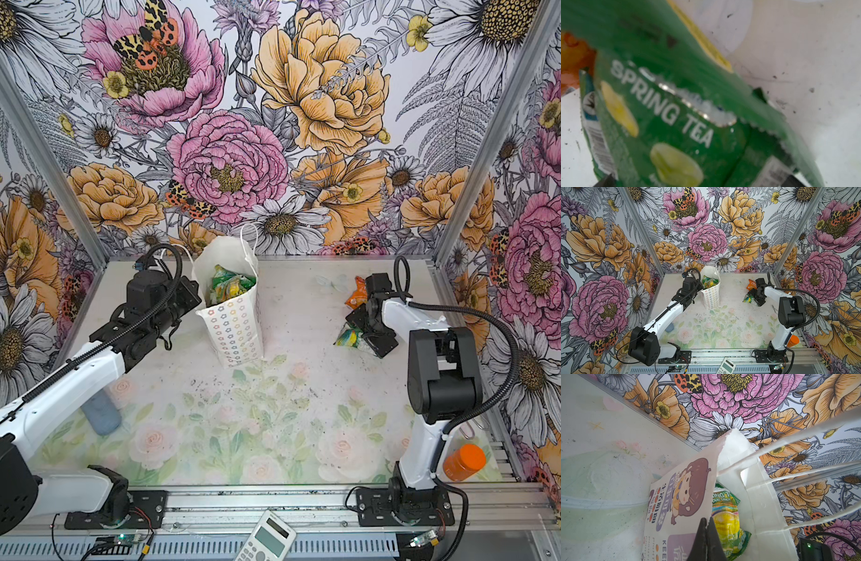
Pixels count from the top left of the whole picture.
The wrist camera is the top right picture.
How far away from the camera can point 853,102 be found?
3.88 inches

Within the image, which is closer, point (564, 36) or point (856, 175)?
point (564, 36)

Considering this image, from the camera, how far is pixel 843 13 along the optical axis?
0.287 ft

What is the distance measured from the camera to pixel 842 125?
0.338 feet

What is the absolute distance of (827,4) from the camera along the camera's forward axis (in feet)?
0.286

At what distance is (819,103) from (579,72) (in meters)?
0.133

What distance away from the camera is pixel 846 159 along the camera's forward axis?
108 millimetres

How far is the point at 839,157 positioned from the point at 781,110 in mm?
43

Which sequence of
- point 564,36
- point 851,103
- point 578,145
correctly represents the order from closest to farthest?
point 564,36
point 851,103
point 578,145

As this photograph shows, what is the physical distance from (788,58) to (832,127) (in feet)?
0.151

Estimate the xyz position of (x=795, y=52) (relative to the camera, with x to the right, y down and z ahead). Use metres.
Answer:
(0.046, -0.021, 0.096)

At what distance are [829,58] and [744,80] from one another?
4.5 cm

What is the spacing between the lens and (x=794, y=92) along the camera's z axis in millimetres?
102

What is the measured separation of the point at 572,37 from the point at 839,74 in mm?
141

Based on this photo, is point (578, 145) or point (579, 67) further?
point (578, 145)

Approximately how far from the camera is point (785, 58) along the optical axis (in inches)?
3.84

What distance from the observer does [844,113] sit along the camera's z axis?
0.331 feet

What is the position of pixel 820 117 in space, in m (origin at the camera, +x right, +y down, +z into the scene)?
(0.063, 0.013, 0.104)

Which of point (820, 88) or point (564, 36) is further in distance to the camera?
point (820, 88)

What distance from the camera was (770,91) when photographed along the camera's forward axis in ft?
0.341

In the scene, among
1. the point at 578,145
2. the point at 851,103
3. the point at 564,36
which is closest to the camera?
the point at 564,36

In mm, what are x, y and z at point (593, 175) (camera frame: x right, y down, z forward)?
(-113, 74, 155)
